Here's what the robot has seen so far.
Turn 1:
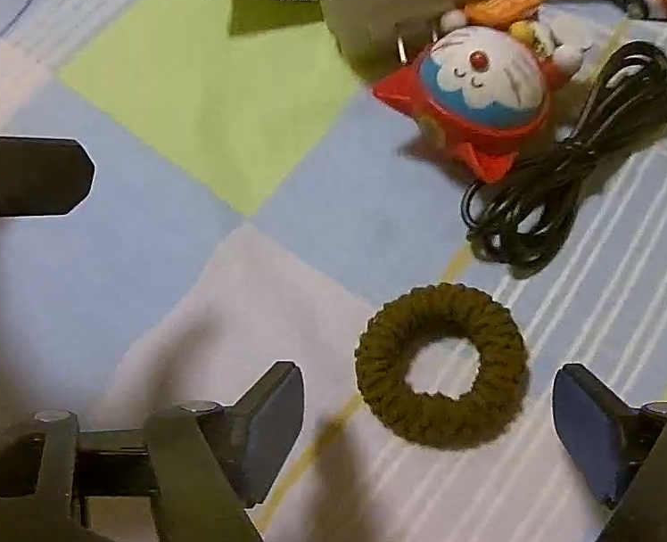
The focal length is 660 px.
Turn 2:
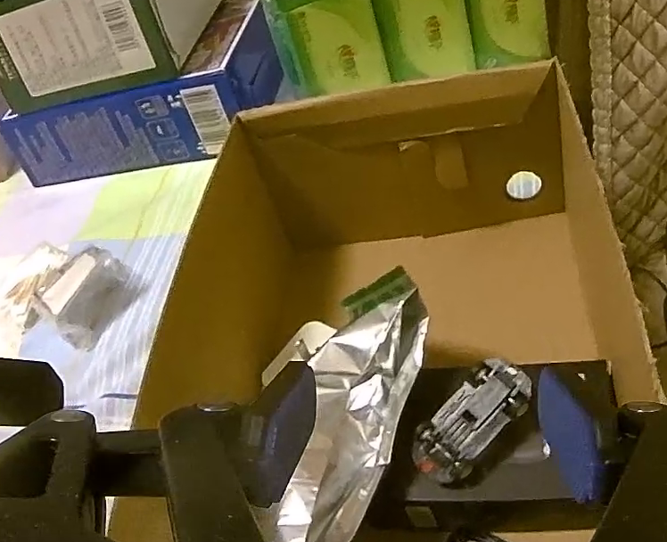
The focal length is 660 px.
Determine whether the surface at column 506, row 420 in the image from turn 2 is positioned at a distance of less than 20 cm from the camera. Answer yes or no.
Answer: no
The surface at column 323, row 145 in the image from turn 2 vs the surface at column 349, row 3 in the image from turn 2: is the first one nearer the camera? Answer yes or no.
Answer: yes
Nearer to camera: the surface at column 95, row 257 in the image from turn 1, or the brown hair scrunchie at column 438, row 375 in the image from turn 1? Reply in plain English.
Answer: The brown hair scrunchie at column 438, row 375 in the image from turn 1 is nearer.
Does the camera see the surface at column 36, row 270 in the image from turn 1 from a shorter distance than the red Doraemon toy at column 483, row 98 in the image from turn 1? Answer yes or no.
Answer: no
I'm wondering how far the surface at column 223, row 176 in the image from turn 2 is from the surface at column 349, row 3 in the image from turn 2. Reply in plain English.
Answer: About 22.8 cm, straight-line.
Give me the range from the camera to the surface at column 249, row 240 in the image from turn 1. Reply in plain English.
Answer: It's 23.0 cm away.
